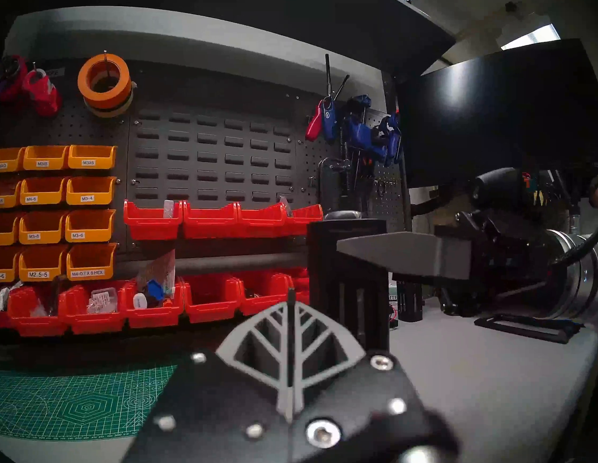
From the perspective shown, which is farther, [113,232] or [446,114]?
[446,114]

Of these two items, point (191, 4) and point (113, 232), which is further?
point (191, 4)

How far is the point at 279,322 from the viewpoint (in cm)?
10.8

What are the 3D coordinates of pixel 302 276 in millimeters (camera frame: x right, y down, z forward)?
(11, 109, 620)

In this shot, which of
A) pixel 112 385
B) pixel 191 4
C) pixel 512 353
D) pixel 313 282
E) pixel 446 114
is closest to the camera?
pixel 313 282

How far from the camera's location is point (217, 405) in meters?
0.059

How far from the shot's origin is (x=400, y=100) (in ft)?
2.716

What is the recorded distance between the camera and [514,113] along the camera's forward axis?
0.592 metres

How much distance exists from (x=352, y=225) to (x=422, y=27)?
0.920 metres

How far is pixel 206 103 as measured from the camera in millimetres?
672

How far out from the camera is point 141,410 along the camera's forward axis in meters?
0.298

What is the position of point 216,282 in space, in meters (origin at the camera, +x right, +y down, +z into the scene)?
(-0.198, 0.124, 0.608)

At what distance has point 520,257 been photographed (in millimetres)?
145

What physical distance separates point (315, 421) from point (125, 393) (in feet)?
1.436

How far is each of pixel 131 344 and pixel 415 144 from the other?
96.8 cm

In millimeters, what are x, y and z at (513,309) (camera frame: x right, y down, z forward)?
(155, 55, 165)

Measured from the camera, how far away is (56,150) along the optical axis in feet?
1.556

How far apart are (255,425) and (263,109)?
2.668 ft

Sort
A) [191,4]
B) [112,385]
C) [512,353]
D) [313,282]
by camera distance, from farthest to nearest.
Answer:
[191,4] → [512,353] → [112,385] → [313,282]

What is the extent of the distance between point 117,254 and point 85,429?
0.403m

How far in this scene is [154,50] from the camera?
699mm

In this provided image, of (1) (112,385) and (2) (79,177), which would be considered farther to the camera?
(2) (79,177)

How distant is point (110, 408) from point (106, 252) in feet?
1.117
